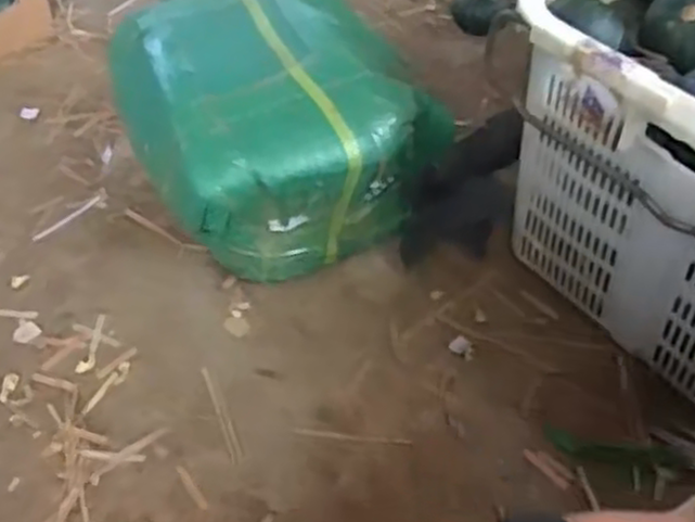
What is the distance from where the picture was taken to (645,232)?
2.611 ft

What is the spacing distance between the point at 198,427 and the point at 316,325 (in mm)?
191

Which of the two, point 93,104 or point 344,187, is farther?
point 93,104

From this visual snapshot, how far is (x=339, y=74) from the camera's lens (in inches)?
34.61

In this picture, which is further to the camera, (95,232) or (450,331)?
(95,232)

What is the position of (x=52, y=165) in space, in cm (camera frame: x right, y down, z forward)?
(-43.8, -14.2, 116.0)

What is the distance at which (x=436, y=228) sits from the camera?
103.8cm

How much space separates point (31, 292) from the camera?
1.007 m

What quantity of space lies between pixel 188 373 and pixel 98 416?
0.112 meters

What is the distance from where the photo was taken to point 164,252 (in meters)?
1.051

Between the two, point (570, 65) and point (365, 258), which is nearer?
point (570, 65)

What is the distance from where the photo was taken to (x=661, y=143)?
72.1 centimetres

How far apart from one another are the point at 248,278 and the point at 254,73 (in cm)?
25.4

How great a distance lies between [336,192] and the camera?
0.897m

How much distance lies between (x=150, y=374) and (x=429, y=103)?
0.450 meters

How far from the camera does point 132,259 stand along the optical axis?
1.044 meters

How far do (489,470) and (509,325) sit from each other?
205 mm

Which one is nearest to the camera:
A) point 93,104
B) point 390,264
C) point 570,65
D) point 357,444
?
point 570,65

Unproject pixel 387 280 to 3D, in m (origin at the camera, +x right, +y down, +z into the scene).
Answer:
(0.050, 0.025, 1.017)

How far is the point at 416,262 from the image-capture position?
40.96 inches

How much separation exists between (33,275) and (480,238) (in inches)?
23.00

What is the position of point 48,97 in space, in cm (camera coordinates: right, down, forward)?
(-48.8, -26.7, 127.4)

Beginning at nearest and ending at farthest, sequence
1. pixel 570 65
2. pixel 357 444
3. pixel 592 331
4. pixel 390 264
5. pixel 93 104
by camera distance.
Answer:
1. pixel 570 65
2. pixel 357 444
3. pixel 592 331
4. pixel 390 264
5. pixel 93 104
